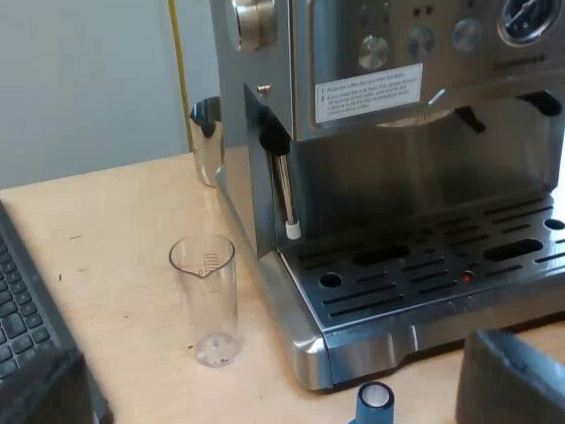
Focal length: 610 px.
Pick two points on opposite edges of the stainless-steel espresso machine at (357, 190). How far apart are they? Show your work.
Physical size ≈ 33.6 cm
Endpoints: (223, 190), (553, 190)
Apparent size = 553 - 223 = 330 px
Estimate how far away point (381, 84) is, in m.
0.370
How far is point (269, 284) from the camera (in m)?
0.538
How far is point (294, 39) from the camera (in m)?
0.344
